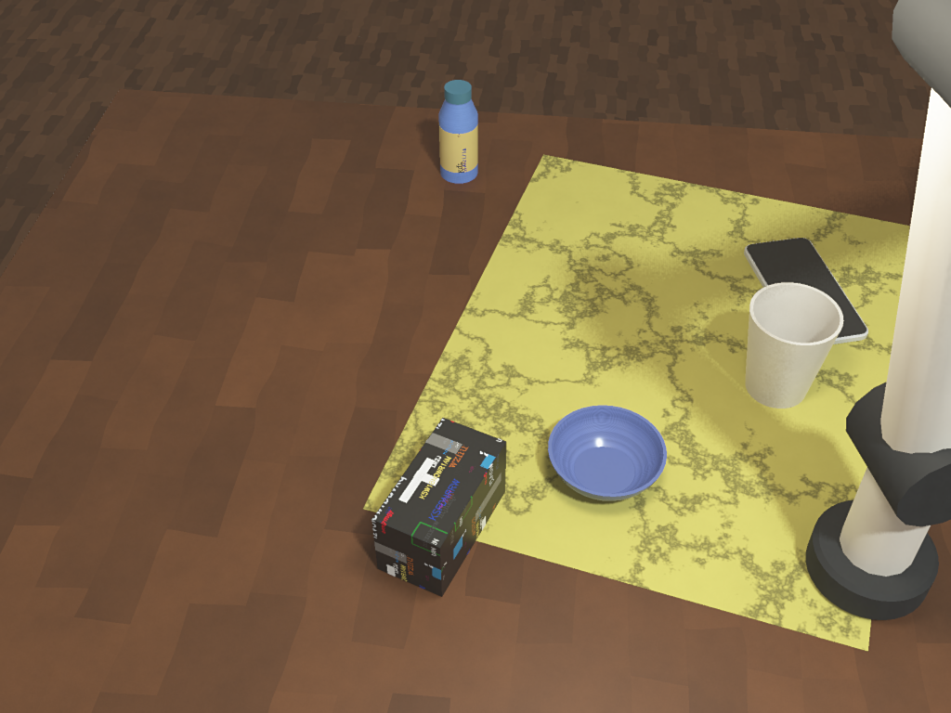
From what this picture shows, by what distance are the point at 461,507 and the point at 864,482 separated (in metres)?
0.307

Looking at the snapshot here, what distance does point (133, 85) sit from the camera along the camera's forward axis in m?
2.662

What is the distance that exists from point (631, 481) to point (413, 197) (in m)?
0.465

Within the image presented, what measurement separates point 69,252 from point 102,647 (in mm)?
501

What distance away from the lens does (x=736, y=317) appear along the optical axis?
43.83 inches

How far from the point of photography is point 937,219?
23.95 inches

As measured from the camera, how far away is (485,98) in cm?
262.0

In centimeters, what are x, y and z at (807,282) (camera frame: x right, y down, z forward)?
(34.5, -7.7, 113.9)

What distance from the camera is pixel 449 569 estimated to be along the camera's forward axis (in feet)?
2.878

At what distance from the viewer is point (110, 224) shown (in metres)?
1.222

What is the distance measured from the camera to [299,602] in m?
0.880

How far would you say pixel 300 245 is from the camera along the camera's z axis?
1195mm

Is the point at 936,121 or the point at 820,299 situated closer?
the point at 936,121

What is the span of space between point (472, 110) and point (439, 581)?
574 mm

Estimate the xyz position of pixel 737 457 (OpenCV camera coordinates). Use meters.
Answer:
(0.236, 0.091, 0.985)

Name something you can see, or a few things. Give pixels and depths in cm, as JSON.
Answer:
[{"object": "bowl", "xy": [606, 452], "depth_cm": 98.4}, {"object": "box", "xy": [440, 506], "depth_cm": 86.0}]

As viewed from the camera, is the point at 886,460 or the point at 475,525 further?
the point at 475,525

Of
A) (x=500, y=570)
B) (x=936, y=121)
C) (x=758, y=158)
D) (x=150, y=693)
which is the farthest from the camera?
(x=758, y=158)
